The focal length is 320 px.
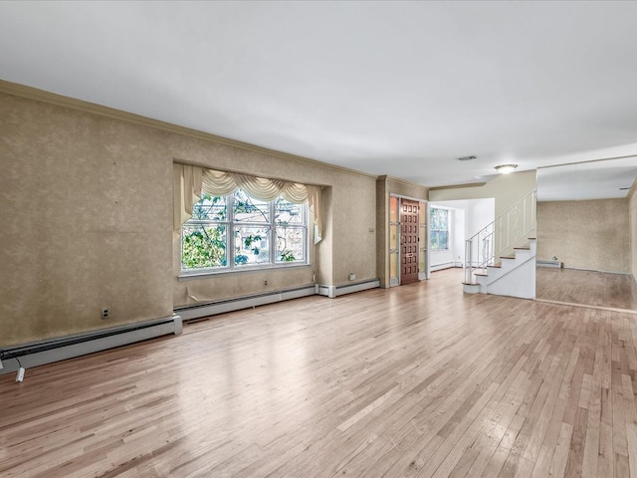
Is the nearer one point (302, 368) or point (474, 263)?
point (302, 368)

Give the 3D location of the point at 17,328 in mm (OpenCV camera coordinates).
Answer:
(-2949, 872, 3086)

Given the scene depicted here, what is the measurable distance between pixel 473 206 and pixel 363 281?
652 centimetres

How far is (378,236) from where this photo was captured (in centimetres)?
772

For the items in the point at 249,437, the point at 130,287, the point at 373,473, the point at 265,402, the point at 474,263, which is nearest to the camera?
the point at 373,473

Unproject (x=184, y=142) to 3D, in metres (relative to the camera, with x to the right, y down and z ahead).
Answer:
(-1.83, -1.31, 4.30)

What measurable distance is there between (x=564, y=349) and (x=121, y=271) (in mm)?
5227

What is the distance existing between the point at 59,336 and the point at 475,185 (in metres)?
8.73

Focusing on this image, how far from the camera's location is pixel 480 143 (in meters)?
4.85

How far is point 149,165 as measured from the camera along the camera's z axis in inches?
156

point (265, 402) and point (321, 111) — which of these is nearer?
point (265, 402)

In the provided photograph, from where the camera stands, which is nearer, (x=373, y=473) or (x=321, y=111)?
(x=373, y=473)

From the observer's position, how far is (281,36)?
2.24 m

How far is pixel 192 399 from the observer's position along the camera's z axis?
2500 millimetres

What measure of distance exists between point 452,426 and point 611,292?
24.0 feet

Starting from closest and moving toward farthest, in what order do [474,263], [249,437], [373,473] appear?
[373,473], [249,437], [474,263]

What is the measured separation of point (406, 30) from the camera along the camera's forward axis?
2.16 metres

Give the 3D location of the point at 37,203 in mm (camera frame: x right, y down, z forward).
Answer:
(-2846, -358, 3189)

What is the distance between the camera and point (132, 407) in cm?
239

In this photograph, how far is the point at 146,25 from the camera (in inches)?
84.0

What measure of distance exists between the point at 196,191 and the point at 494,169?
19.3 ft

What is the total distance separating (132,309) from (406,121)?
13.4 ft

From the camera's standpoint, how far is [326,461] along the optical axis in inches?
71.5
